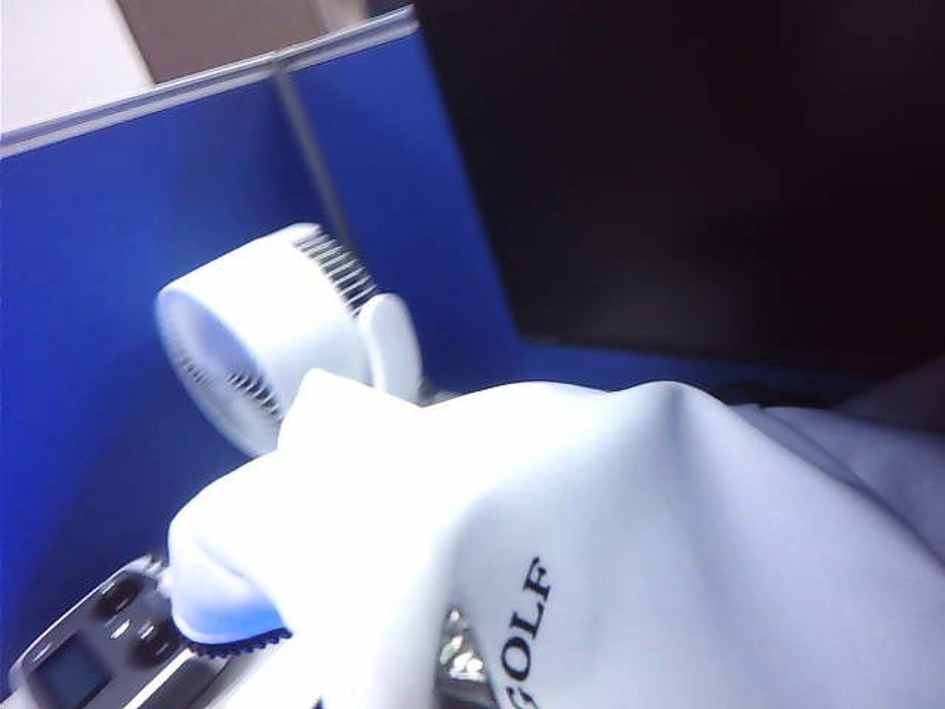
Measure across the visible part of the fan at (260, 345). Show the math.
True size ≈ 23.4 cm
Opposite edges: (178, 373), (399, 299)
Apparent size = sqrt((399 - 178)^2 + (373 - 299)^2) = 233 px
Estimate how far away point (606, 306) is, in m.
0.470
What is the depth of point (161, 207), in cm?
69.6
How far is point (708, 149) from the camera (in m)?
0.357
